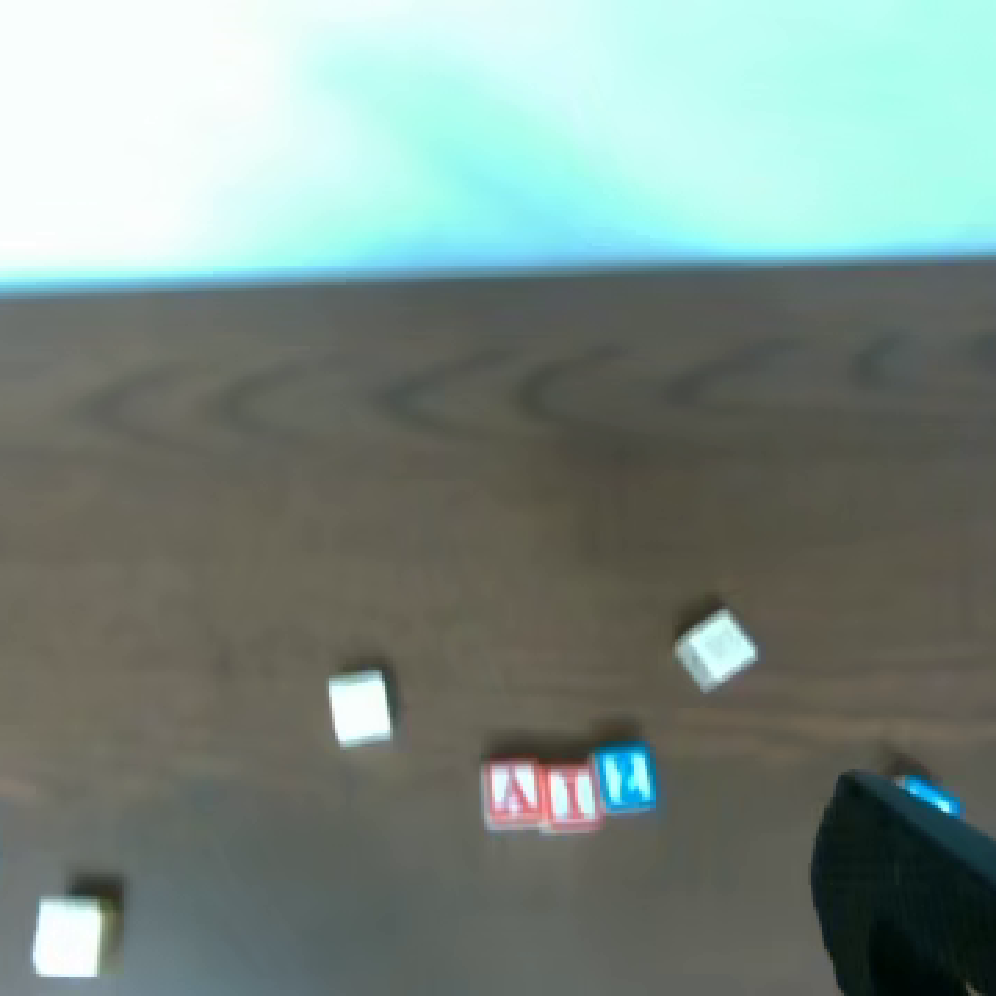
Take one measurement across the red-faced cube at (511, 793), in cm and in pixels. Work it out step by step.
True size ≈ 3.5 cm
Edge pixels: (510, 762), (514, 829)
Apparent size = √((514 − 510)² + (829 − 762)²) = 67 px
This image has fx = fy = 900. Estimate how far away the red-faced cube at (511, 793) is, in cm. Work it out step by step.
Depth = focal length × true size / apparent size = 900 × 3.5 / 67 = 47.0 cm
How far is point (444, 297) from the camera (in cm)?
65.4
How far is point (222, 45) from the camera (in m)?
0.500
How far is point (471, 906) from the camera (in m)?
0.492
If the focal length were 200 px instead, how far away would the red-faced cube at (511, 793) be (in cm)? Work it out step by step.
Depth = focal length × true size / apparent size = 200 × 3.5 / 67 = 10.4 cm
